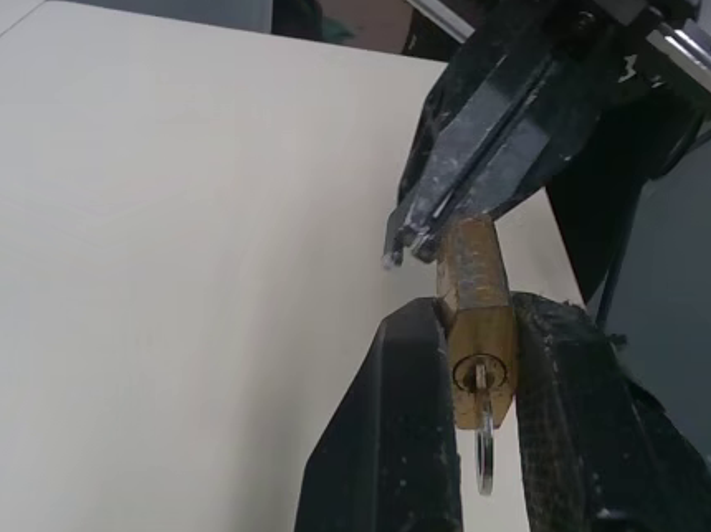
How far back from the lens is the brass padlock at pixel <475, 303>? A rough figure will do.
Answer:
9 cm, roughly.
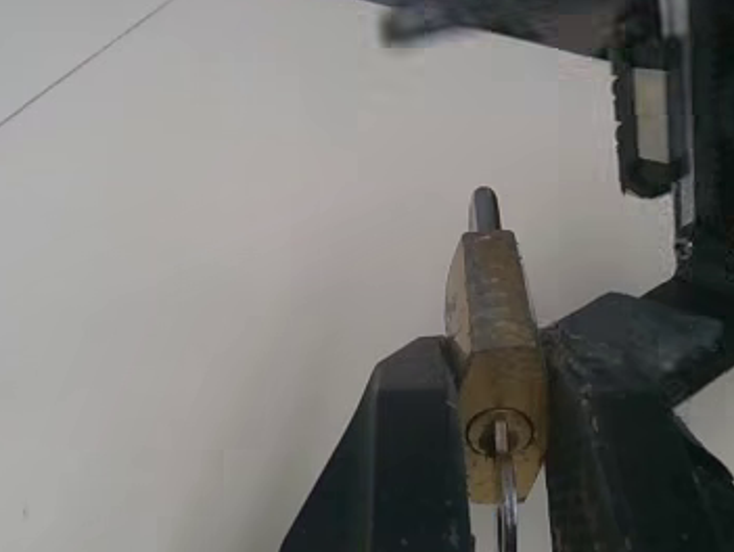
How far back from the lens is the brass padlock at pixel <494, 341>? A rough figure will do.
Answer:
9 cm, roughly.
